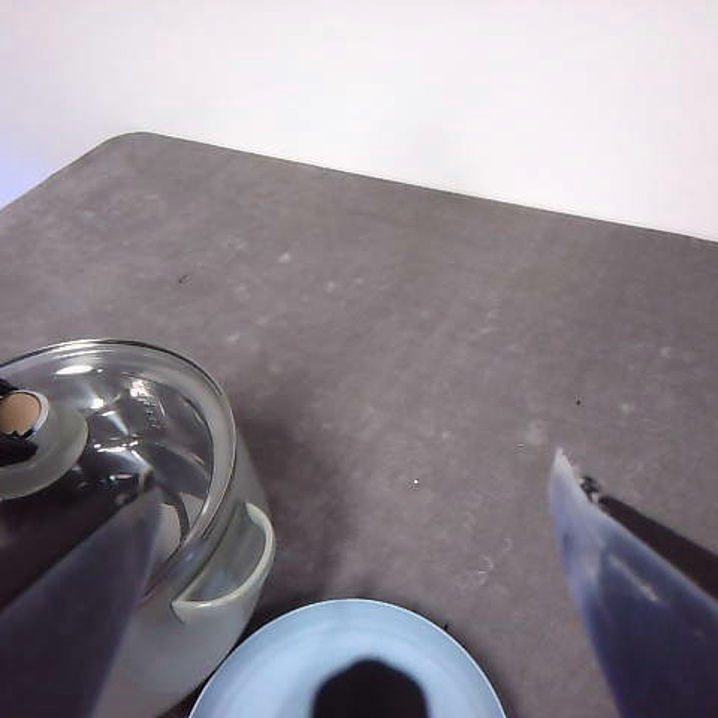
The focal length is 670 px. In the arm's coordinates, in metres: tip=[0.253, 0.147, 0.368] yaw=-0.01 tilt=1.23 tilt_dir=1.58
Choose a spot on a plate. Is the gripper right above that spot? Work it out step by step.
Plate: pixel (341, 651)
Where the gripper would land: below the image
Gap right in the image ~ -0.024 m
Gap up in the image ~ 0.130 m
Image right, in the arm's axes = (cos(yaw), sin(yaw)) = (cos(-0.01), sin(-0.01)) = (1.000, -0.010)
Image up, in the arm's axes = (-sin(yaw), cos(yaw)) = (0.010, 1.000)
Move = gap right * image right + gap up * image up = -0.024 * (1.000, -0.010) + 0.130 * (0.010, 1.000) = (-0.023, 0.130) m
Goal = tip + move = (0.253, 0.147) + (-0.023, 0.130) = (0.230, 0.277) m
Distance to move = sqrt((-0.023)**2 + 0.130**2) = 0.132 m
Lined up (within 0.02 m)? 0.132 >= 0.02, so no
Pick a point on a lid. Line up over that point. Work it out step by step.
Lid: pixel (126, 410)
Where the gripper would land: below the image
Gap right in the image ~ -0.183 m
Gap up in the image ~ 0.266 m
Image right, in the arm's axes = (cos(yaw), sin(yaw)) = (cos(-0.01), sin(-0.01)) = (1.000, -0.010)
Image up, in the arm's axes = (-sin(yaw), cos(yaw)) = (0.010, 1.000)
Move = gap right * image right + gap up * image up = -0.183 * (1.000, -0.010) + 0.266 * (0.010, 1.000) = (-0.180, 0.268) m
Goal = tip + move = (0.253, 0.147) + (-0.180, 0.268) = (0.073, 0.415) m
Distance to move = sqrt((-0.180)**2 + 0.268**2) = 0.323 m
Already lined up (within 0.02 m)? 0.323 >= 0.02, so no
